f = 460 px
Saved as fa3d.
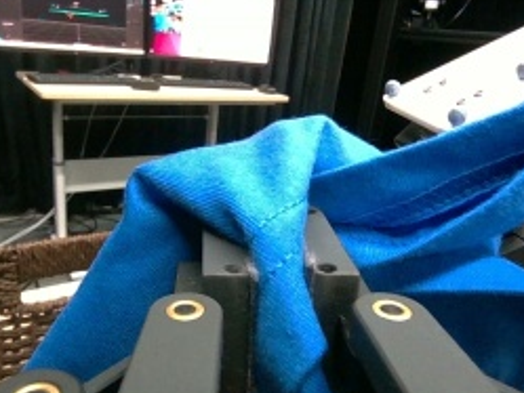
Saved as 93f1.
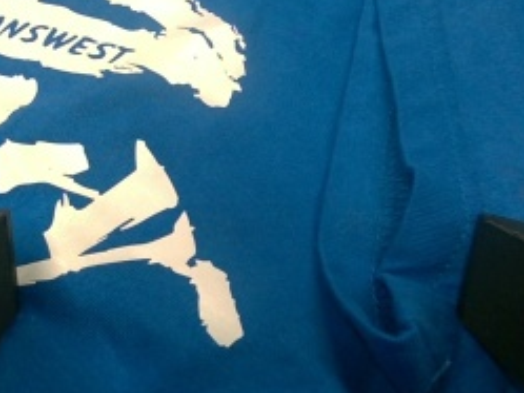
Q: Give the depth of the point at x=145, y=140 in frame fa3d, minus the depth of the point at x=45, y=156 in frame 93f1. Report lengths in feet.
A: 7.3
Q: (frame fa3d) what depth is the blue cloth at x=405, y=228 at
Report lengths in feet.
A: 0.4
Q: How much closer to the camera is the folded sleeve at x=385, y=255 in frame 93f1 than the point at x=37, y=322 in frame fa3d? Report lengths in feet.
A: 0.8
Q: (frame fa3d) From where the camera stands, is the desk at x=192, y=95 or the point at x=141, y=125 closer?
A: desk at x=192, y=95
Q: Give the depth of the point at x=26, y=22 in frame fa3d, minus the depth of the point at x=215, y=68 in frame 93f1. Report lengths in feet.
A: 5.0
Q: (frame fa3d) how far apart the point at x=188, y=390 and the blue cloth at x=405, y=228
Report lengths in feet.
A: 0.2
